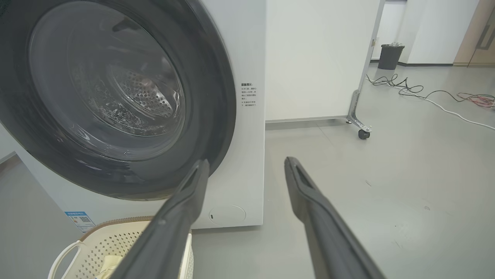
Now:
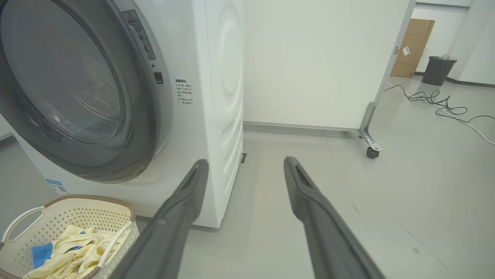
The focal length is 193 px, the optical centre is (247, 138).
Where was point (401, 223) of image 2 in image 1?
[406, 187]
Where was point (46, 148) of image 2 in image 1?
[82, 175]
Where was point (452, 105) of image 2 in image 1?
[410, 85]
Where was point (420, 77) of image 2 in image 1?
[376, 64]
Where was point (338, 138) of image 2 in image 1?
[327, 127]
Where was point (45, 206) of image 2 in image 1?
[81, 240]
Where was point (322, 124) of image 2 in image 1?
[315, 115]
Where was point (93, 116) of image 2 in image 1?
[130, 132]
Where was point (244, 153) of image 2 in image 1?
hidden
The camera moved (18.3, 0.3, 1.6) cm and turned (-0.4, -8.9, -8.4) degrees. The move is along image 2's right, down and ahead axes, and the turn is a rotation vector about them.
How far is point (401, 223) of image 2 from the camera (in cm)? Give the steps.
Match in image 1: (406, 187)
Lens distortion: small
Corrected for the turn = (406, 187) rotated by (0.4, 8.9, 8.4) degrees = (453, 222)
Disparity in x = 453 - 401 = 52 px
Pixels from centre = 453 - 247 = 206 px
Depth = (focal length * move right - pixels from centre * move ahead) / disparity = (193 * 18.3 - 206 * 1.6) / 52 = (3531.9 - 329.6) / 52 = 3202.3 / 52 = 61.6 cm
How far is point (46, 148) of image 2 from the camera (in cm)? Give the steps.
Match in image 1: (82, 175)
Lens distortion: too large to triangulate
Estimated depth ~ 43.8 cm
